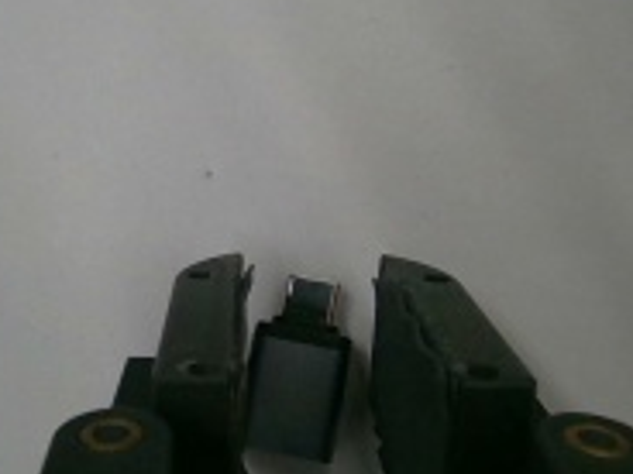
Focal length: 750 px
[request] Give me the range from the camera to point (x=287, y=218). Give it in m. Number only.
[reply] 0.121
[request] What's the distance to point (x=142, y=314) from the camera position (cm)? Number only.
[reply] 11.7
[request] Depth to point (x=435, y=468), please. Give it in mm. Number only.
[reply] 76
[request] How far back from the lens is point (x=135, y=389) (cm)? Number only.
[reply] 8.1
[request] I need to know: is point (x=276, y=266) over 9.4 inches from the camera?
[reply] Nope.
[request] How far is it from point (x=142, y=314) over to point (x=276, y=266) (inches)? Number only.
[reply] 0.9
